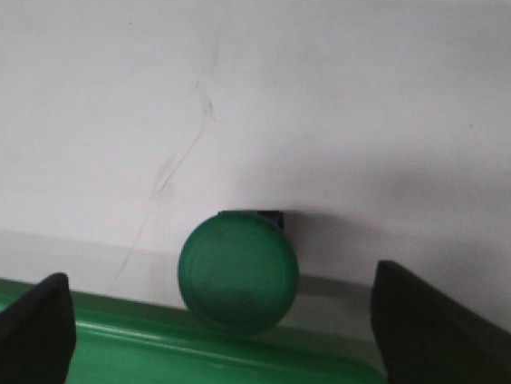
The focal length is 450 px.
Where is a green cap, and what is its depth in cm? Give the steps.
Pixel: (239, 271)
Edge pixels: (238, 211), (238, 334)
Apparent span = 334 - 211 = 123 px
Actual span ~ 3.9 cm
Distance = focal length * actual span / apparent span = 450 * 3.9 / 123 = 14.3 cm
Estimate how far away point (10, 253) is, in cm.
23.2
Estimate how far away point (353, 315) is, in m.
0.21
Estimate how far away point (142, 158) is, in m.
0.23
